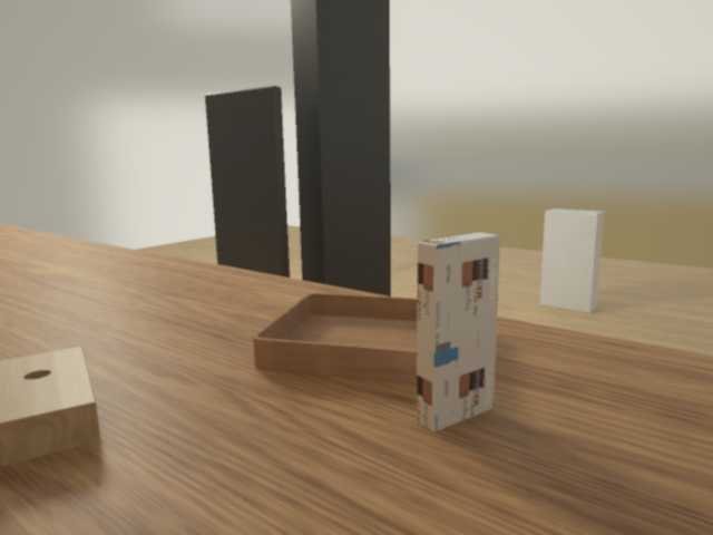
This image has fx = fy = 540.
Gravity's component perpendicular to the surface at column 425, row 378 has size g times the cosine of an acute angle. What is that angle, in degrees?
90°
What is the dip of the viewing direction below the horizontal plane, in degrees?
12°
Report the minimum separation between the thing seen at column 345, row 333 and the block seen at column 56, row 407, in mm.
99 mm
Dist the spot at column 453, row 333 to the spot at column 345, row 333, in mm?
158 mm
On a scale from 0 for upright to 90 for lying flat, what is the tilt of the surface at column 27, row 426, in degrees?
0°
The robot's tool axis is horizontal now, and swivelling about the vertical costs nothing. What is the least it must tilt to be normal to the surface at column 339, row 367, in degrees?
0°
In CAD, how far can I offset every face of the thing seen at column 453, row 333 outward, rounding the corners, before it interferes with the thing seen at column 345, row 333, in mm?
20 mm
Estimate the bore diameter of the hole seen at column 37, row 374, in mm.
14 mm
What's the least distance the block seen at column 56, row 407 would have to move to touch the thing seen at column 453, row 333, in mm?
162 mm
